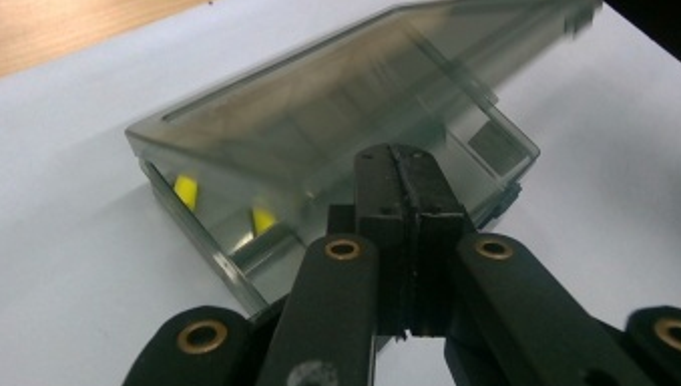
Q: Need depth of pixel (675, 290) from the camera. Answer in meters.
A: Looks like 0.308 meters.
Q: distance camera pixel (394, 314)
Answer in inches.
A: 3.2 inches from the camera.
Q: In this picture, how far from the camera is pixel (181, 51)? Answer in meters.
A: Depth: 0.280 meters.
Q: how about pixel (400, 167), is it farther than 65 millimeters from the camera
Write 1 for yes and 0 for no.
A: 1
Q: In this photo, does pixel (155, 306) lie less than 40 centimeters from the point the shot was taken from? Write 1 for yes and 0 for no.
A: 1
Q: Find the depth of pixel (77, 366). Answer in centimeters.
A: Close to 19.0 centimeters.
